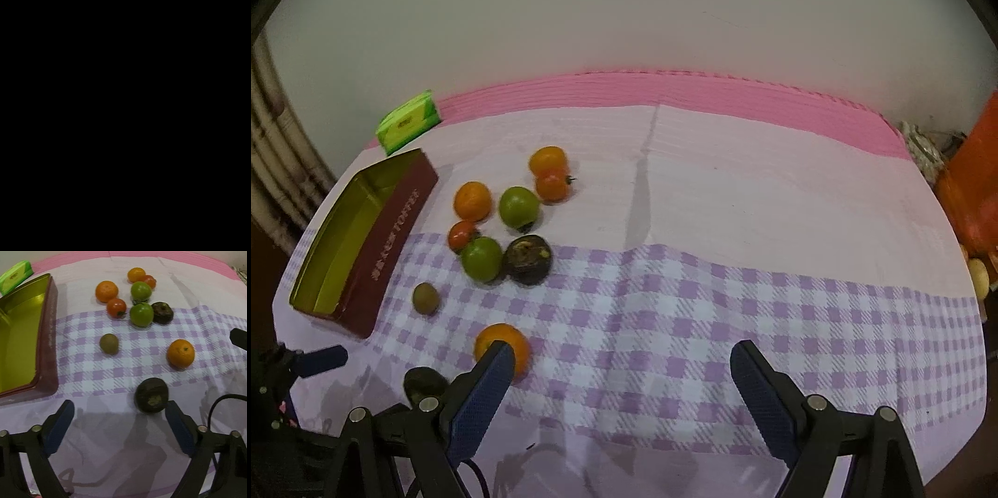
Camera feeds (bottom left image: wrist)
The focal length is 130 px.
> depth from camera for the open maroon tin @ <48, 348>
~149 millimetres
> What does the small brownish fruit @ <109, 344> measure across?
~25 millimetres
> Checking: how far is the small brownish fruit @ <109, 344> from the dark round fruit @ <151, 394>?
~77 millimetres
